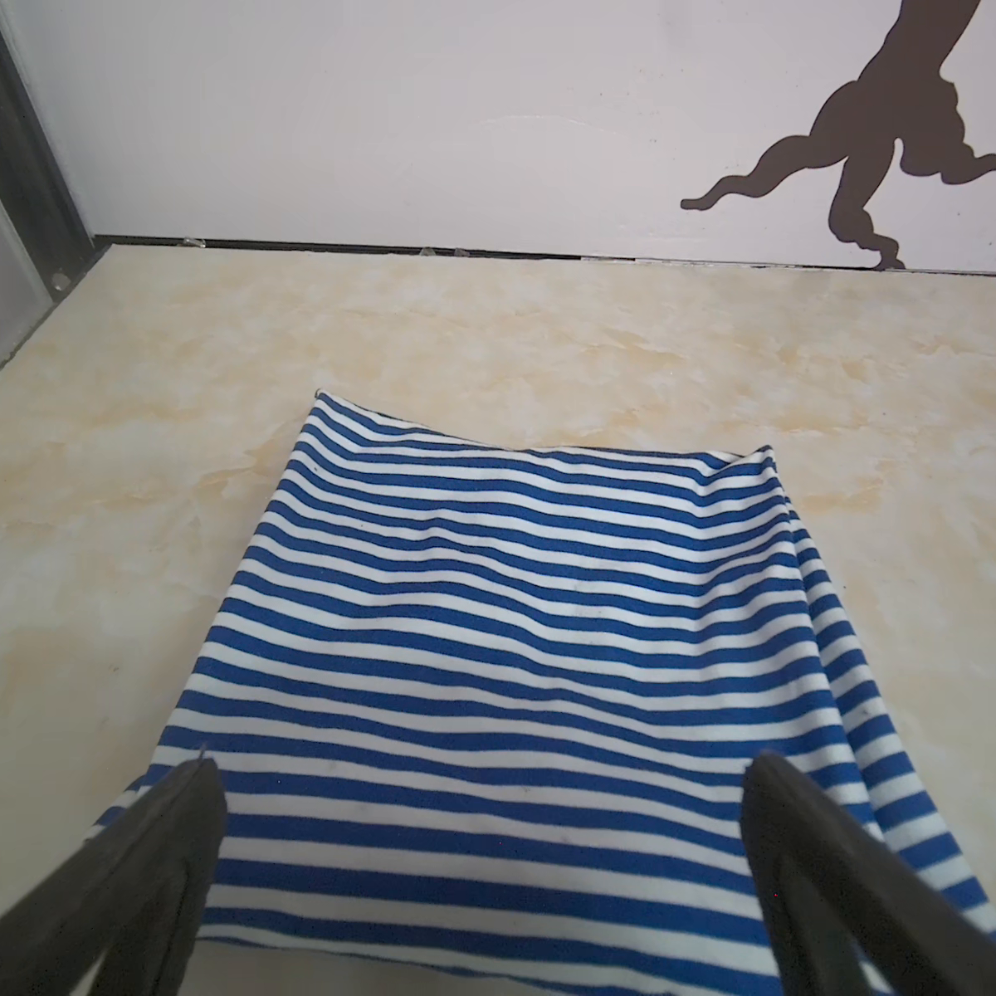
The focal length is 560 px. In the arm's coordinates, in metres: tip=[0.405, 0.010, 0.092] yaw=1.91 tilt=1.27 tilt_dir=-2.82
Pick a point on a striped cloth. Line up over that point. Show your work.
Striped cloth: pixel (514, 648)
Going straight down, the gripper lands at: (459, 910)
Gap right in the picture: about 0.019 m
Gap up in the picture: about 0.072 m
Picture right, in the arm's axes = (cos(yaw), sin(yaw)) = (cos(1.91), sin(1.91)) = (-0.333, 0.943)
Picture up, in the arm's axes = (-sin(yaw), cos(yaw)) = (-0.943, -0.333)
Move = gap right * picture right + gap up * picture up = 0.019 * (-0.333, 0.943) + 0.072 * (-0.943, -0.333) = (-0.074, -0.006) m
Target = tip + move = (0.405, 0.010) + (-0.074, -0.006) = (0.331, 0.004) m
Length of the move = sqrt((-0.074)^2 + (-0.006)^2) = 0.074 m
Lined up already (within 0.02 m)? 0.074 >= 0.02, so no
